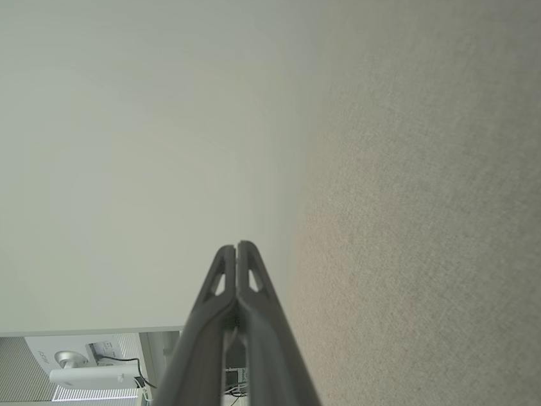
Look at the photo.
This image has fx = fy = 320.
Report the point-to-point distance between the spot at pixel (370, 169) and the spot at pixel (350, 281). [centimeters] Reply in plain English. Estimated: 9.5 cm.
Report the depth value at the spot at pixel (493, 81). [centimeters] Reply in plain English. Maybe 15.2 cm.
Based on this photo, what's the distance between the spot at pixel (412, 141) and the spot at pixel (402, 305) in centimeters? Reply in plain English. About 10.2 cm, straight-line.
What's the range from the camera to the spot at pixel (412, 141) in centimeters? Reply in plain English. Somewhere near 20.3 cm.
Okay, the spot at pixel (402, 305) versus the spot at pixel (370, 169): which one's closer to the camera? Reply in plain English. It's the spot at pixel (402, 305).
